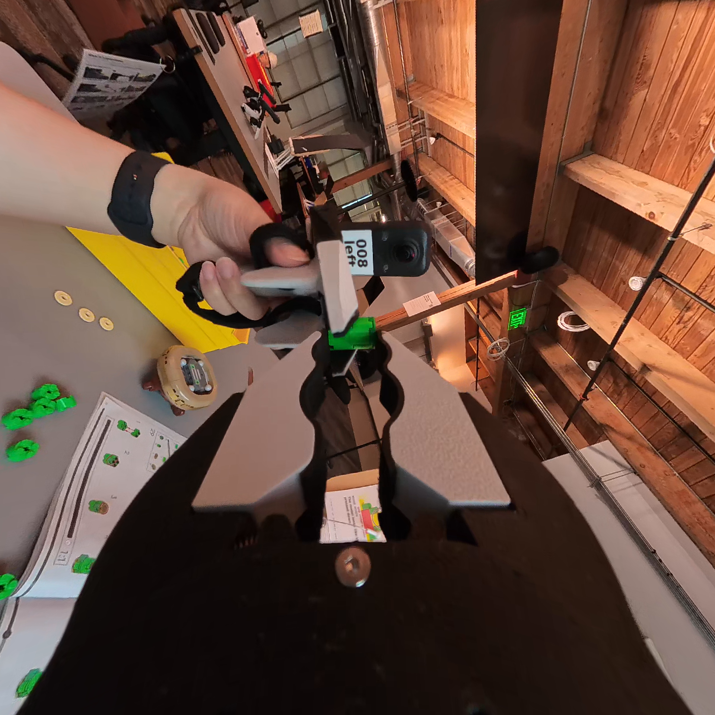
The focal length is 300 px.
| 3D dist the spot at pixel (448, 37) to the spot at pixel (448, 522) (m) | 6.34 |
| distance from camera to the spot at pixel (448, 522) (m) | 0.06 |
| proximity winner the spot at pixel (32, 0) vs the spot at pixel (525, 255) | spot at pixel (32, 0) |
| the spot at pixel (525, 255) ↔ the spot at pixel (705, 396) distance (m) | 1.99 |
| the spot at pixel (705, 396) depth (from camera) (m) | 2.43 |
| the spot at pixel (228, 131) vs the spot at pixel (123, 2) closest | spot at pixel (228, 131) |
